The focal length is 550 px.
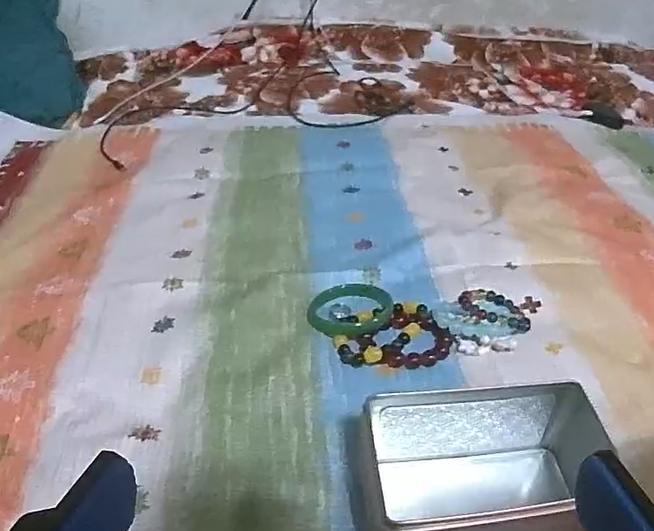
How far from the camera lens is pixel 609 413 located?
371 millimetres

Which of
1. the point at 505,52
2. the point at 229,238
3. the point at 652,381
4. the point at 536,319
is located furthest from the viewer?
the point at 505,52

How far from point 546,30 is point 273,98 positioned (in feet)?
2.211

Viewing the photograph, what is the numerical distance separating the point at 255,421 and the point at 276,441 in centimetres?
2.4

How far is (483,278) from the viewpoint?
0.514 m

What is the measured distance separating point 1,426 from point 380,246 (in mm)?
403

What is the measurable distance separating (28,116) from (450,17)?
0.879 meters

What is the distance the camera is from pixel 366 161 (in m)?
0.729

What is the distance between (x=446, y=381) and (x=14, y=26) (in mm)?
1097

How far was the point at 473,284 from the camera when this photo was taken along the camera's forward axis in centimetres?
50.6

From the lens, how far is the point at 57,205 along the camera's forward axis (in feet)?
2.151

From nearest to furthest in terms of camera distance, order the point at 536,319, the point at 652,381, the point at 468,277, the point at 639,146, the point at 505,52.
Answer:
the point at 652,381 → the point at 536,319 → the point at 468,277 → the point at 639,146 → the point at 505,52

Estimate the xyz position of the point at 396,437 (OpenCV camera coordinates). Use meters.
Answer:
(0.044, 0.110, 0.333)

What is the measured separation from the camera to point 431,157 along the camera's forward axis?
74.2 centimetres

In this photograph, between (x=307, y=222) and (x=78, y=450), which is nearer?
(x=78, y=450)

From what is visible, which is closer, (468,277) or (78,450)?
(78,450)

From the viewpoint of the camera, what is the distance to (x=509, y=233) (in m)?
0.581

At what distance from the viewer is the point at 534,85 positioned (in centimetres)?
97.4

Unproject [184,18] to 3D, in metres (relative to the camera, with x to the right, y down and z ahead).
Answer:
(-0.313, -0.539, 1.071)

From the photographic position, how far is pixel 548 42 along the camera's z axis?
1083mm

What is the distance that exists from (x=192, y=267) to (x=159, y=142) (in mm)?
341

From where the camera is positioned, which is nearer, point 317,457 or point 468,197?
point 317,457

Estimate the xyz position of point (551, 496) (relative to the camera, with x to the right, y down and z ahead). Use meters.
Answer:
(0.148, 0.152, 0.315)
